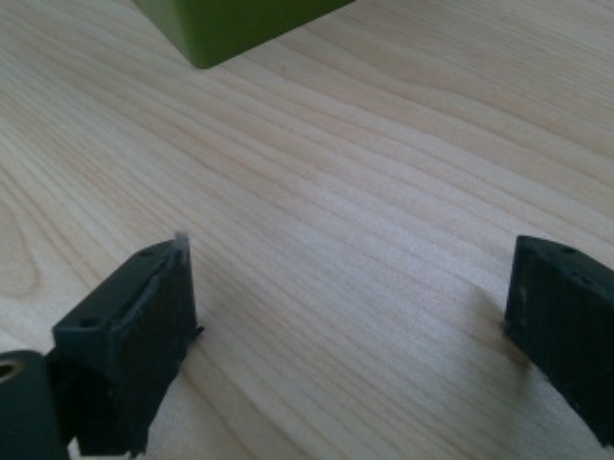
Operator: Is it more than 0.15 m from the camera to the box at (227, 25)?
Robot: yes
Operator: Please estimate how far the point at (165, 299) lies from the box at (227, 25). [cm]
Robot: ~15.1 cm
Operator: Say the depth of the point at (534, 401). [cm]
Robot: ~12.4 cm
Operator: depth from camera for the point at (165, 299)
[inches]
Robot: ~3.4 in
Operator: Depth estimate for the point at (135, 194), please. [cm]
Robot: ~16.6 cm
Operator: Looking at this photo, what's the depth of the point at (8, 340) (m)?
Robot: ~0.139 m
